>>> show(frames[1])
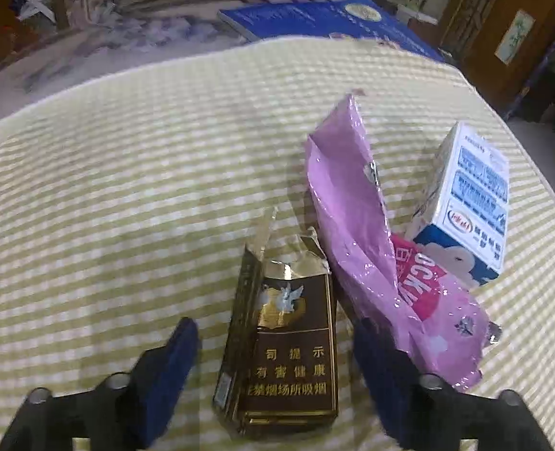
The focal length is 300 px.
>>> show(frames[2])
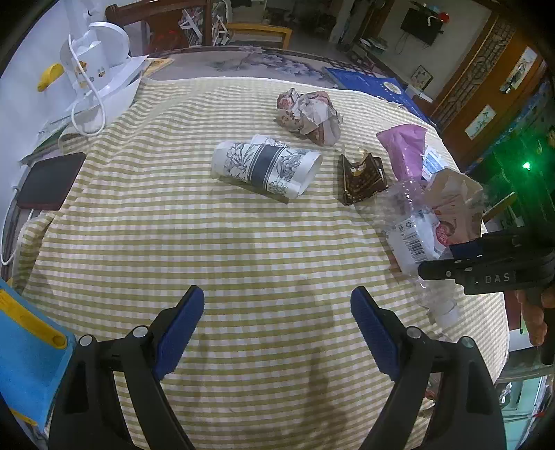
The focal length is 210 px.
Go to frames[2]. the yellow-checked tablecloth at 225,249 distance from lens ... 7 in.
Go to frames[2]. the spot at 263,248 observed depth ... 7 in.
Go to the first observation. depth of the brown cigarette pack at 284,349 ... 4 in.
